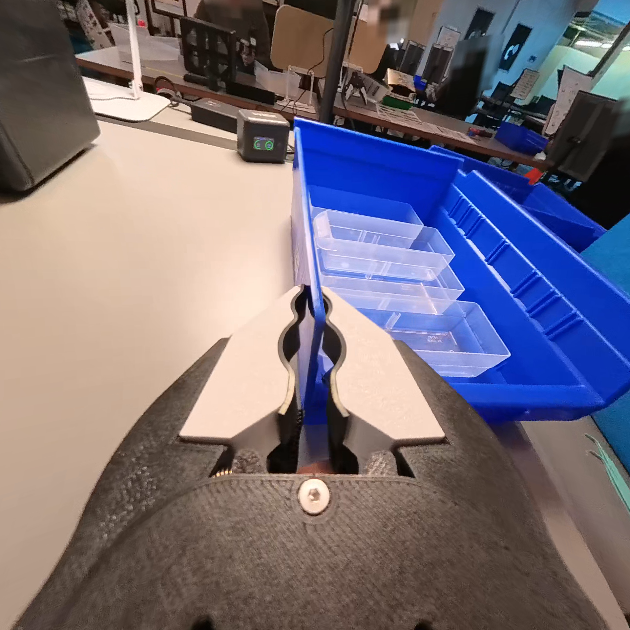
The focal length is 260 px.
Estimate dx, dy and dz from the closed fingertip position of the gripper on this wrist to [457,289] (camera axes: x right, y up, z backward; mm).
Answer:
(137, 9, -98)

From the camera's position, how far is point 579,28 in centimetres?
473.7

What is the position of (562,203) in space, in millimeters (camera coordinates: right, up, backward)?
(504, 227, -538)

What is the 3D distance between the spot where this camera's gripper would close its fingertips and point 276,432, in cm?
9.5

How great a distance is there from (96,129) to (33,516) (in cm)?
42.6

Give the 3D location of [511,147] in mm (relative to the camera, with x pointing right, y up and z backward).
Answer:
(1321, 1126, -1780)

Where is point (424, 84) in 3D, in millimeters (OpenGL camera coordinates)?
(1282, 2709, -3107)

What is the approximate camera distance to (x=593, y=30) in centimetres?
467.2

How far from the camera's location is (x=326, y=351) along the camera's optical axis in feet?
0.363

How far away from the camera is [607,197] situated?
133.4 cm

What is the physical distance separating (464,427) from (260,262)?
24.3 cm

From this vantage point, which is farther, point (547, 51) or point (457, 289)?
point (547, 51)

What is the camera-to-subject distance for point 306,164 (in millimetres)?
311

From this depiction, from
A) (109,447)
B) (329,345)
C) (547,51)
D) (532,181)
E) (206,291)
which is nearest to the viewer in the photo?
(329,345)

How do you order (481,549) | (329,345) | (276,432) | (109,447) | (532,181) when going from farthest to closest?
(532,181) → (109,447) → (329,345) → (276,432) → (481,549)

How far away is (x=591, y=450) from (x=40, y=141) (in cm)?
73.8

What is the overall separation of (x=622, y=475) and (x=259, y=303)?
507mm

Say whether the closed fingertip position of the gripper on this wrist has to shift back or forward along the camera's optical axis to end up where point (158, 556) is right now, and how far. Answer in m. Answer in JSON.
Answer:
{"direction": "back", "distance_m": 0.110}

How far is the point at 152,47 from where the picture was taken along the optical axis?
153.3 cm

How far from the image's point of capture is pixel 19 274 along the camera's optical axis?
20.4cm

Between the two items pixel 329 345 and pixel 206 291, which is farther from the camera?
pixel 206 291

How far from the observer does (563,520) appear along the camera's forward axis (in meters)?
0.172

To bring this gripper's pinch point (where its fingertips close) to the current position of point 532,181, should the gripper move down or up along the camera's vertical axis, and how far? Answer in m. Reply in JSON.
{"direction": "up", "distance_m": 0.284}

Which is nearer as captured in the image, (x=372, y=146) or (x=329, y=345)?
(x=329, y=345)

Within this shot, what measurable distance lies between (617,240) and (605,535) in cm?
39.2

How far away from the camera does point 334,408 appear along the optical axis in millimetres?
74

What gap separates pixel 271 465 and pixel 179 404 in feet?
0.348
